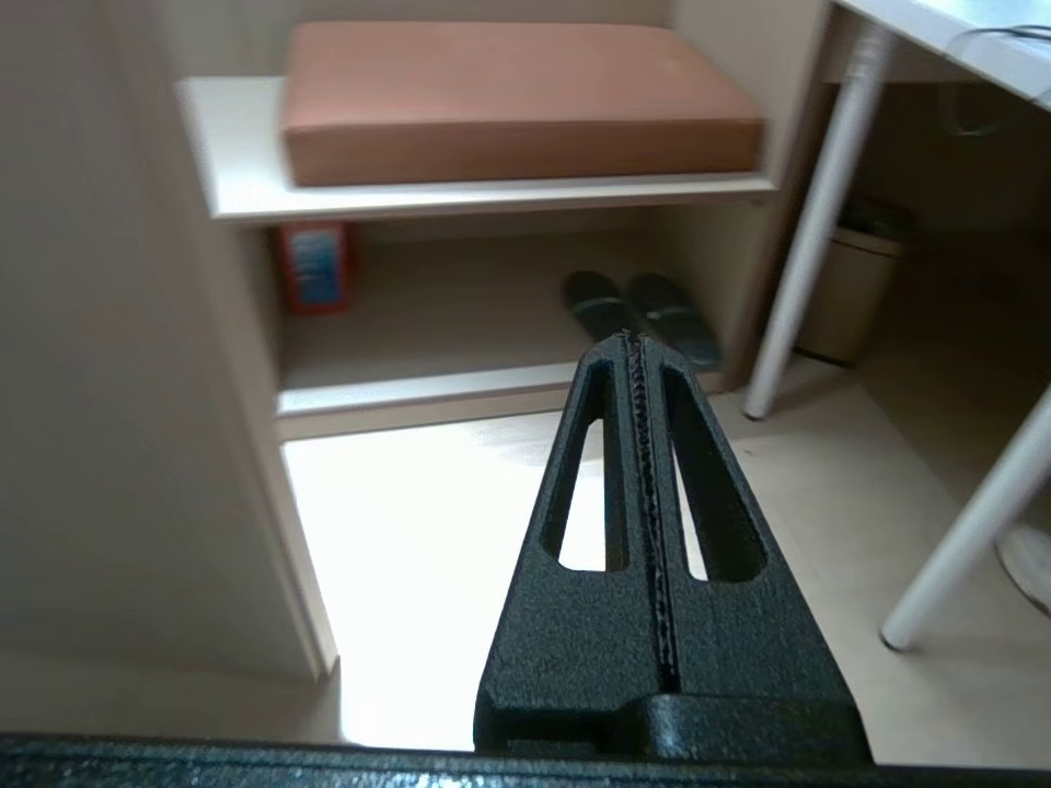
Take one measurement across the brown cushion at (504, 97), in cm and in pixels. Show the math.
Physical size ≈ 68.0 cm
Edges: (285, 105), (739, 89)
Size in the image = √((739 - 285)² + (105 - 89)²) = 454 px
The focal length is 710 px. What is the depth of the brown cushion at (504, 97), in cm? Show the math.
Distance = focal length × physical size / size in the image = 710 × 68.0 / 454 = 106.3 cm
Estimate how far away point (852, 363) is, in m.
1.45
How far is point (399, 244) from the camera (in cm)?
149.9
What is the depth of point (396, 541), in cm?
106.8
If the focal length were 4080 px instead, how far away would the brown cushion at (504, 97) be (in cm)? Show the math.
Distance = focal length × physical size / size in the image = 4080 × 68.0 / 454 = 611.1 cm
